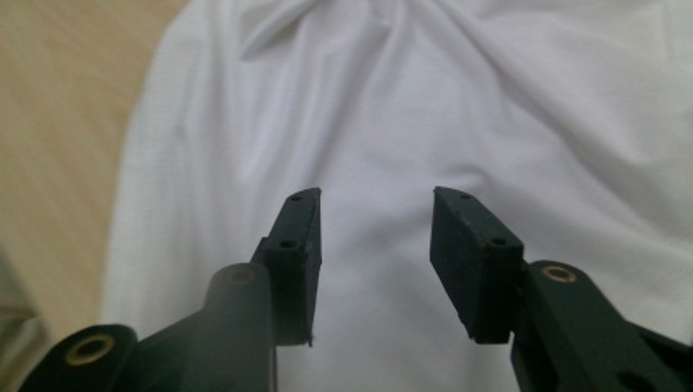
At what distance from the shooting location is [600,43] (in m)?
0.18

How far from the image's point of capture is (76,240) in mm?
150

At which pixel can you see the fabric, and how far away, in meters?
(391,105), 0.176 meters

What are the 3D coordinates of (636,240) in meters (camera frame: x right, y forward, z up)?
(0.113, 0.137, -0.018)

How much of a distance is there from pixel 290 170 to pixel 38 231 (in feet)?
0.37

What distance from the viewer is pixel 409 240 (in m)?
0.14

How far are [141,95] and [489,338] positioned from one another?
0.637ft

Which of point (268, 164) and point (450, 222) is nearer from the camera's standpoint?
point (450, 222)

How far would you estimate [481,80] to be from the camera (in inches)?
7.11

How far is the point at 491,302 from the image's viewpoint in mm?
74

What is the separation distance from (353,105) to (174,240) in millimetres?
103

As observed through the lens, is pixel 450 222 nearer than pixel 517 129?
Yes

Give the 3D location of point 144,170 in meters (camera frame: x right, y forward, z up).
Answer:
(-0.093, 0.163, 0.012)

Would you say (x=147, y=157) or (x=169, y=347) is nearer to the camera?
(x=169, y=347)

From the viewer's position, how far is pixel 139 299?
137 millimetres

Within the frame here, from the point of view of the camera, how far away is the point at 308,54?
19.0 centimetres

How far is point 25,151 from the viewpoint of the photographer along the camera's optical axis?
0.17 meters

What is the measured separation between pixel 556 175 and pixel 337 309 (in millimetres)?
111
